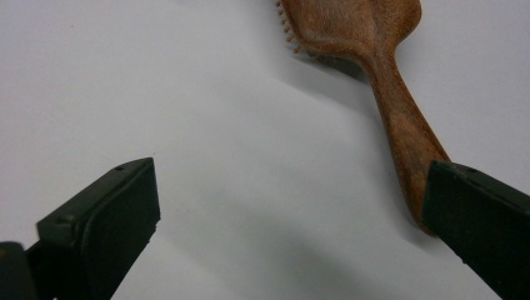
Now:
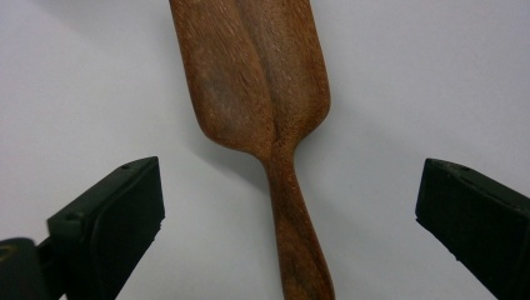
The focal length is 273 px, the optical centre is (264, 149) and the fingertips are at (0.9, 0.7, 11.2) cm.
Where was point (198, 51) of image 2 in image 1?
out of view
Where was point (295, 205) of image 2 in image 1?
[406, 98]
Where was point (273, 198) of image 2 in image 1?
[379, 94]
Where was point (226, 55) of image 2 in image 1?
out of view
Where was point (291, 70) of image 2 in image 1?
out of view
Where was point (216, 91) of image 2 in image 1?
out of view
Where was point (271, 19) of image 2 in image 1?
out of view
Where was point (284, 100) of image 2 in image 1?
[381, 0]
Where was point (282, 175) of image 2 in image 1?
[388, 69]
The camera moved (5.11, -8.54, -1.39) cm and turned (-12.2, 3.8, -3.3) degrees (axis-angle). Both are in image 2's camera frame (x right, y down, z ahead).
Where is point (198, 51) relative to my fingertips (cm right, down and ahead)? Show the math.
Same point in image 1: out of view, so can't triangulate
Depth ≈ 15.1 cm
Right of the camera = (x - centre x) · depth / focal length = (198 - 264) · 15.1 / 273 = -3.7 cm
Down from the camera = (y - centre y) · depth / focal length = (51 - 149) · 15.1 / 273 = -5.4 cm
From the fingertips = (right, down, depth) - fingertips = (-3.7, -5.4, 15.1) - (0.9, 0.7, 11.2) = (-4.6, -6.1, 3.9) cm
Between the fingers? no
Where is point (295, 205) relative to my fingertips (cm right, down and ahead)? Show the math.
Same point in image 1: (406, 98)
Lens distortion: small
Without the rotation = (406, 98) rotated by (12.2, -3.8, 3.3) degrees = (396, 45)
Parallax in y = 45 - 205 = -160 px
Pixels from centre = 45 - 149 = -104 px
Depth = (focal length · move down - pixels from centre · move ahead) / parallax = (273 · (-8.54) - (-104) · (-1.39)) / (-160) = (-2331.42 - 144.56) / (-160) = -2475.98 / (-160) = 15.5 cm
Right of the camera = (x - centre x) · depth / focal length = (295 - 264) · 15.5 / 273 = 1.8 cm
Down from the camera = (y - centre y) · depth / focal length = (205 - 149) · 15.5 / 273 = 3.2 cm
From the fingertips = (right, down, depth) - fingertips = (1.8, 3.2, 15.5) - (0.9, 0.7, 11.2) = (0.9, 2.5, 4.3) cm
Between the fingers? no
